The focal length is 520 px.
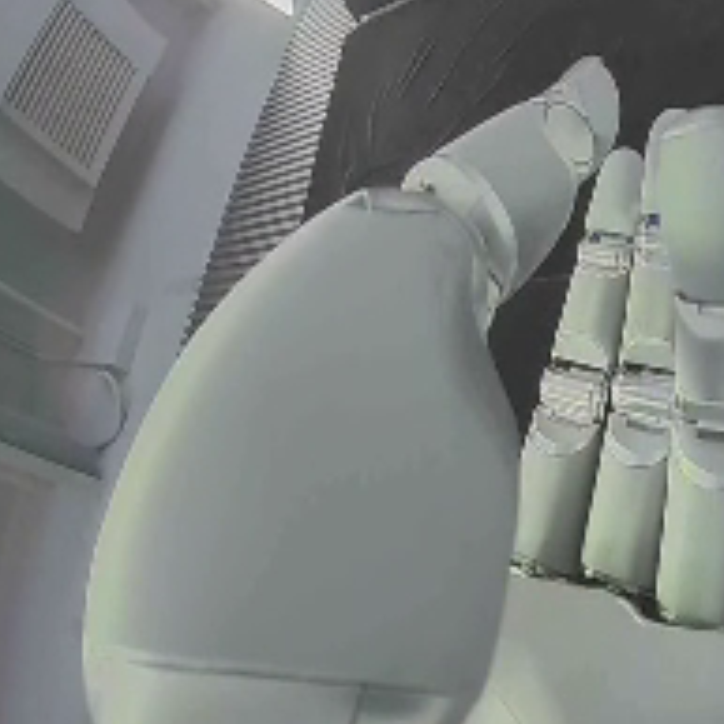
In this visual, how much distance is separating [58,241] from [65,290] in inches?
5.48

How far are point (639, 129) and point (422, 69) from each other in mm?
592

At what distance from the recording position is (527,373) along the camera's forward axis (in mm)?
732

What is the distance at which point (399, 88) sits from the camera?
117.6 centimetres

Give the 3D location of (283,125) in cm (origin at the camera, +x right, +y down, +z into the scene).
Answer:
(-25.6, -56.6, 148.9)

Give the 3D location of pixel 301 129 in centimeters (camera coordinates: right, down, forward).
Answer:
(-18.6, -52.5, 140.3)

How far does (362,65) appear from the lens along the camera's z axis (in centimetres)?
132.7

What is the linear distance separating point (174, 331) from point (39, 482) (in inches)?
23.20

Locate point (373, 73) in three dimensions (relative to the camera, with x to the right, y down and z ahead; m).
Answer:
(0.012, -0.615, 1.275)

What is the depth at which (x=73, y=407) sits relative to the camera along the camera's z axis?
1.599m

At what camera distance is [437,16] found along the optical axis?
3.903 ft

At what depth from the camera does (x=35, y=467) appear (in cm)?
144.9

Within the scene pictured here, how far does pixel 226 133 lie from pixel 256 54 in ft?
1.139

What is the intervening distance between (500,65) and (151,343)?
48.89 inches

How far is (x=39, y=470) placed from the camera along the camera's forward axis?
4.788 feet

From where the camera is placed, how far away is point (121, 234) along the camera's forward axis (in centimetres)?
172.4

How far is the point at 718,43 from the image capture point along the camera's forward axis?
66.4 centimetres
